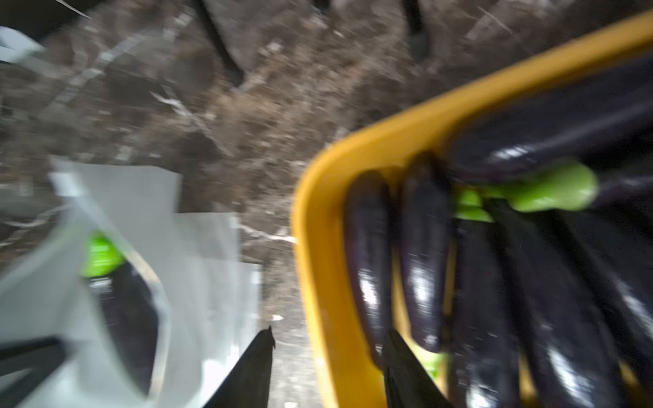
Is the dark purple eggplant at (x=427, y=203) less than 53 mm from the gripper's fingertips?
No

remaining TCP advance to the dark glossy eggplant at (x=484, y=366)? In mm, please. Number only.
26

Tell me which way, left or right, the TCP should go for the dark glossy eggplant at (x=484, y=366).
right

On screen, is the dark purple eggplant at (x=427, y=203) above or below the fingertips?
Above

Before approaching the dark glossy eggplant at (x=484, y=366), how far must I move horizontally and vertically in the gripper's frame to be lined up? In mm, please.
101 right, 60 down

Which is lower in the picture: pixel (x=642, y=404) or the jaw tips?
Pixel (x=642, y=404)

